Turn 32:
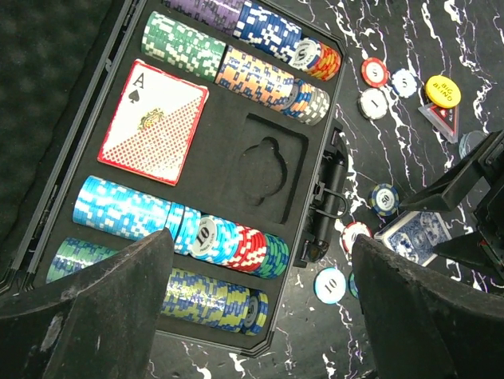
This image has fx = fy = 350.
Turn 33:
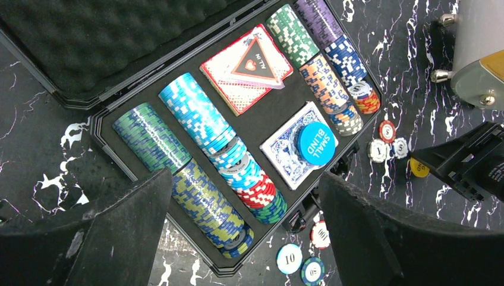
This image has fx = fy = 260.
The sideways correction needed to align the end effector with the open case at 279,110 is 3.9 centimetres right.
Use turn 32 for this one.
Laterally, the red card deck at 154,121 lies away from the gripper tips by 9.0 centimetres left.
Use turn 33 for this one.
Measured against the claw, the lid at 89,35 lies left.
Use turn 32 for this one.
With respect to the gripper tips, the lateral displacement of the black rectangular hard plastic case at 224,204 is 3.4 centimetres left.
